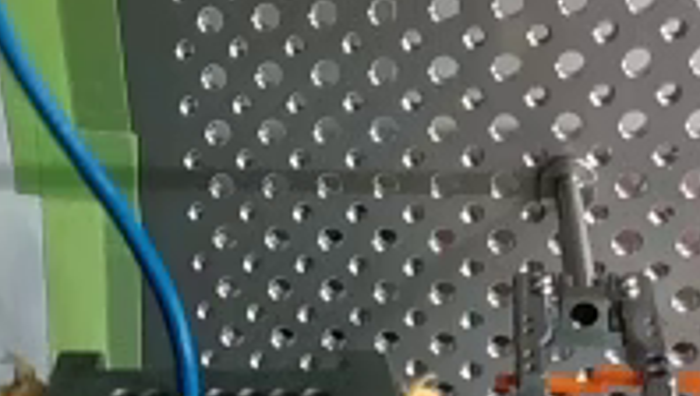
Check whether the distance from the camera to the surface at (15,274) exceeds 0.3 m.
Yep.
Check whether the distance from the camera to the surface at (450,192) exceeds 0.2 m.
Yep.
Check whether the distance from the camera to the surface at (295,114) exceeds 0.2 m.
Yep.
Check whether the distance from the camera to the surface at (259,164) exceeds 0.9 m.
Nope.
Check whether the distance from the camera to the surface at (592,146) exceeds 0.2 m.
Yep.
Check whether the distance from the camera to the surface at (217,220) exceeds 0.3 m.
Yep.
